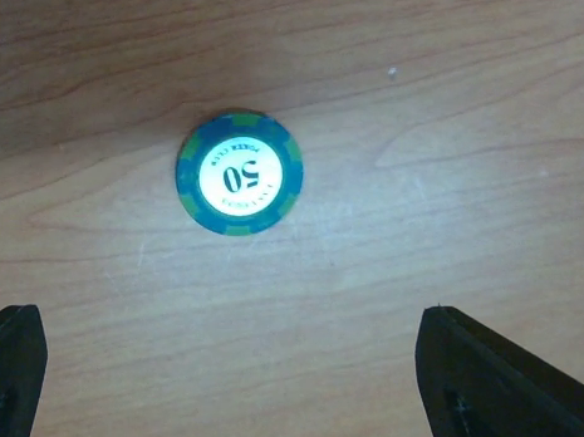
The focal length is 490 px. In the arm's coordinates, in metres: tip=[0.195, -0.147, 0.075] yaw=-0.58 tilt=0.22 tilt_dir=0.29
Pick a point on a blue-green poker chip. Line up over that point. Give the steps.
Blue-green poker chip: at (239, 172)
Spot straight below the gripper: (202, 218)
Error right in the picture ~ 0.011 m
Error up in the picture ~ 0.013 m
Picture right, in the arm's axes = (cos(yaw), sin(yaw)) = (cos(-0.58), sin(-0.58)) = (0.836, -0.548)
Picture up, in the arm's axes = (-sin(yaw), cos(yaw)) = (0.548, 0.836)
Move = error right * picture right + error up * picture up = 0.011 * (0.836, -0.548) + 0.013 * (0.548, 0.836) = (0.016, 0.005) m
Goal = tip + move = (0.195, -0.147) + (0.016, 0.005) = (0.211, -0.142) m
Distance to move = sqrt(0.016**2 + 0.005**2) = 0.017 m
Lined up before moving (within 0.02 m)? 0.017 < 0.02, so yes
